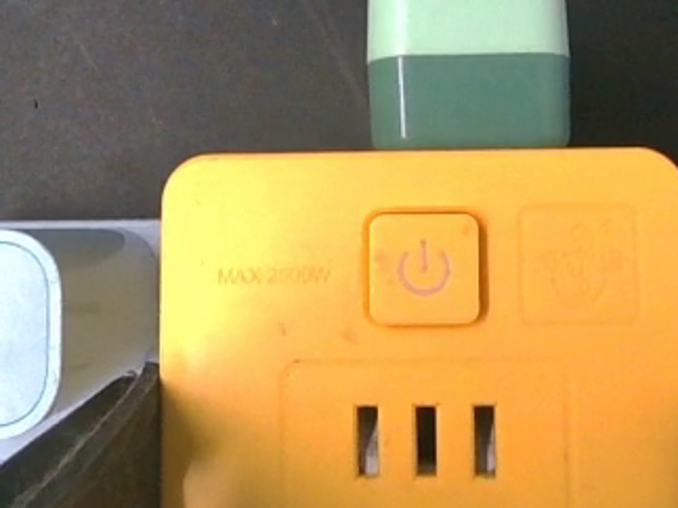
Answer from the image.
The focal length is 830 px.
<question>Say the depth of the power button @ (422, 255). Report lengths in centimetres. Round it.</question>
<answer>approximately 9 centimetres</answer>
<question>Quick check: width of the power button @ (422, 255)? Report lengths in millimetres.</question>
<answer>approximately 12 millimetres</answer>
